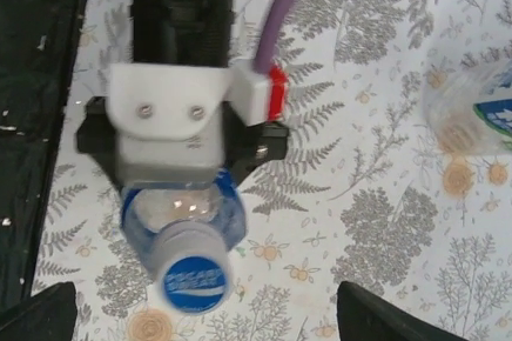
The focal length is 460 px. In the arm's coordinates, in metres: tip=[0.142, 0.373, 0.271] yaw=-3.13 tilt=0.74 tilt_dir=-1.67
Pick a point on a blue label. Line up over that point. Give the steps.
Blue label: at (194, 283)
Where the gripper would land: (199, 276)
Error right in the image: about -0.002 m
Error up in the image: about -0.003 m
Image right, in the arm's axes = (cos(yaw), sin(yaw)) = (cos(-3.13), sin(-3.13)) = (-1.000, -0.012)
Image up, in the arm's axes = (-sin(yaw), cos(yaw)) = (0.012, -1.000)
Move = error right * image right + error up * image up = -0.002 * (-1.000, -0.012) + (-0.003) * (0.012, -1.000) = (0.002, 0.003) m
Goal = tip + move = (0.142, 0.373) + (0.002, 0.003) = (0.144, 0.376) m
Length of the move = sqrt(0.002^2 + 0.003^2) = 0.004 m
Lined up to begin with (within 0.02 m)? 0.004 < 0.02, so yes
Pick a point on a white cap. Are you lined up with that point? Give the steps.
White cap: at (189, 258)
Where the gripper would land: (199, 276)
Error right in the image: about -0.004 m
Error up in the image: about 0.007 m
Image right, in the arm's axes = (cos(yaw), sin(yaw)) = (cos(-3.13), sin(-3.13)) = (-1.000, -0.012)
Image up, in the arm's axes = (-sin(yaw), cos(yaw)) = (0.012, -1.000)
Move = error right * image right + error up * image up = -0.004 * (-1.000, -0.012) + 0.007 * (0.012, -1.000) = (0.004, -0.007) m
Goal = tip + move = (0.142, 0.373) + (0.004, -0.007) = (0.146, 0.366) m
Length of the move = sqrt(0.004^2 + (-0.007)^2) = 0.008 m
Lined up (within 0.02 m)? 0.008 < 0.02, so yes
